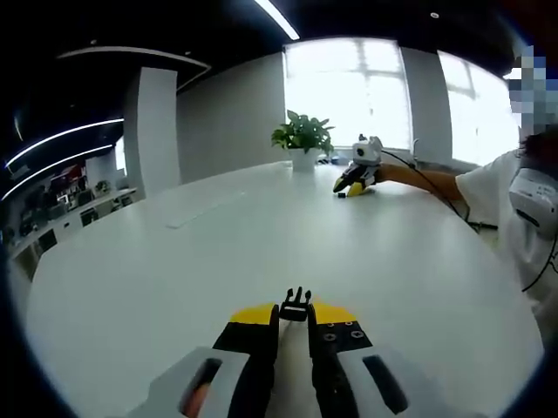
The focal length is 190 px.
**Question:** Is the buckle at (296, 304) more remote from the camera than the potted plant at (302, 137)?
**Answer:** No

**Question:** Would you say the spot at pixel (139, 152) or the spot at pixel (353, 252) is farther from the camera?
**Answer:** The spot at pixel (139, 152)

**Question:** How far does the spot at pixel (212, 80) lie from the point of view of this shot? Use metres. No need to be exact.
**Answer:** Around 2.29 m

